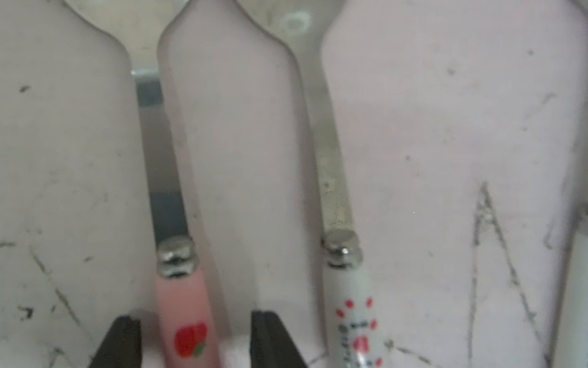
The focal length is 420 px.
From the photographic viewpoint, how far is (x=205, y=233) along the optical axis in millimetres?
97

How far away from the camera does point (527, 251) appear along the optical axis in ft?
0.413

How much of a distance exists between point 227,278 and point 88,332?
33 millimetres

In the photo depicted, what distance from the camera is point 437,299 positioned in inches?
4.79

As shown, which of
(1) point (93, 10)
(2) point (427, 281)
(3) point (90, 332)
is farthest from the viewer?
(2) point (427, 281)

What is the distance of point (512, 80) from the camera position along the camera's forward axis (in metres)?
0.110

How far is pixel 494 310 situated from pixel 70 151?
0.365 ft

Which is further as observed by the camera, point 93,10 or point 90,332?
point 90,332

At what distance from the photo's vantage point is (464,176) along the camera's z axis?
11.4 centimetres

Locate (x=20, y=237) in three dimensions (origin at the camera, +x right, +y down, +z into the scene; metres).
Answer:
(-0.059, 0.011, 0.083)

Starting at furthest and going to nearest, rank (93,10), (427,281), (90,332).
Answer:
(427,281) → (90,332) → (93,10)

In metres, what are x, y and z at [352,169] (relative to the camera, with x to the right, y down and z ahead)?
(0.012, -0.004, 0.104)

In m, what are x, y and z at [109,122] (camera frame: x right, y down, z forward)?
(-0.039, -0.012, 0.082)

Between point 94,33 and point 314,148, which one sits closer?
point 94,33

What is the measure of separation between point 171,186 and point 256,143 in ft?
0.069

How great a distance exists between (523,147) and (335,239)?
5.2cm

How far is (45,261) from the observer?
0.284 ft

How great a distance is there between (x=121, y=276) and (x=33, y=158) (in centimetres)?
3.2

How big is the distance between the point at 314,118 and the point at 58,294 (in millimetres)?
67

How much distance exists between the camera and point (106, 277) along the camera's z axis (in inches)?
3.63

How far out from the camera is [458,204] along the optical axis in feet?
0.379

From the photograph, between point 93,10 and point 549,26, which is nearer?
point 93,10

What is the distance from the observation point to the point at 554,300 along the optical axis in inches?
5.25
